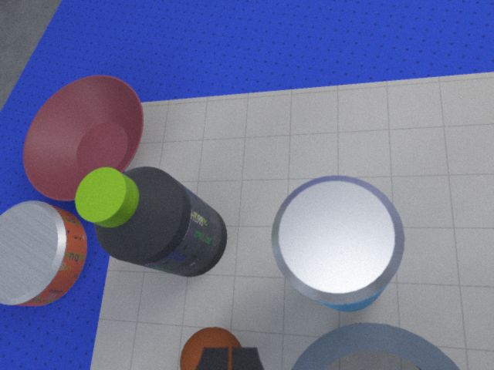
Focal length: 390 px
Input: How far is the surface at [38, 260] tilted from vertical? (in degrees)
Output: Around 90 deg
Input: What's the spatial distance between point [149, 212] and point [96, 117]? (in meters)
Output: Around 0.196 metres
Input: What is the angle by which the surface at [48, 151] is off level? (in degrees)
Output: Around 43 deg
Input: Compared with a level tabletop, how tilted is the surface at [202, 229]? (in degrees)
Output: Around 90 deg
